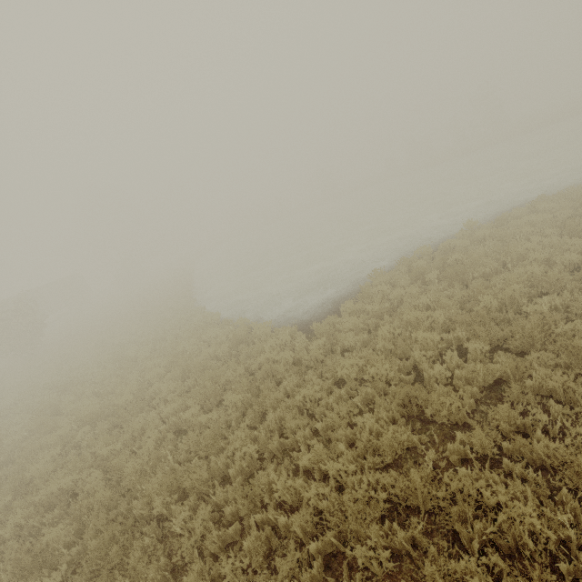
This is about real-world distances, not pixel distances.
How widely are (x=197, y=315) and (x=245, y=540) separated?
1248 centimetres

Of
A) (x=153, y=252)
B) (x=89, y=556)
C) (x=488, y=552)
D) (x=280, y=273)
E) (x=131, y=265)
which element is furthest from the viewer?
(x=153, y=252)

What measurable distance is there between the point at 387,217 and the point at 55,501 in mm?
25098

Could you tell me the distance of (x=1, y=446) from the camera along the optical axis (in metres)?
10.2

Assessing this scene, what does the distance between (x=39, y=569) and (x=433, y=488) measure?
6.86 metres

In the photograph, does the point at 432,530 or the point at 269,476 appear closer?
the point at 432,530

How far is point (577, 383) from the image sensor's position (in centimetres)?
461

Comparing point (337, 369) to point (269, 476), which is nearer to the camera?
point (269, 476)

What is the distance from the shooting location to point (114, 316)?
90.0 feet

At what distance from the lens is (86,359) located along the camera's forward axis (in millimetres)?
17188

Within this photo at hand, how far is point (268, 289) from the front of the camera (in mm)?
17922

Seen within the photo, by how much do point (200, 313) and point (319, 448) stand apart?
1290 cm

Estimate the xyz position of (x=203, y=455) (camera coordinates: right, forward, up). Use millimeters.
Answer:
(-1872, 6207, -3501)

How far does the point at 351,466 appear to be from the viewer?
4.48 m

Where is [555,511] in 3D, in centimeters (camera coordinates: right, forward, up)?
(307, 338, -257)

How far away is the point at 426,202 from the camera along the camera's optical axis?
2428 cm

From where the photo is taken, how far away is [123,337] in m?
17.7

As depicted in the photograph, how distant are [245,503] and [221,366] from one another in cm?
563

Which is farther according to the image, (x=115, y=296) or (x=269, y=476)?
(x=115, y=296)

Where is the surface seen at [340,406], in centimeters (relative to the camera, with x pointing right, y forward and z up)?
(100, 586, -233)

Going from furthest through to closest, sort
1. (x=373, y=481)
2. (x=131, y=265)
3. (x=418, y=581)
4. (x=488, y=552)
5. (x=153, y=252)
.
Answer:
(x=153, y=252) > (x=131, y=265) > (x=373, y=481) > (x=418, y=581) > (x=488, y=552)
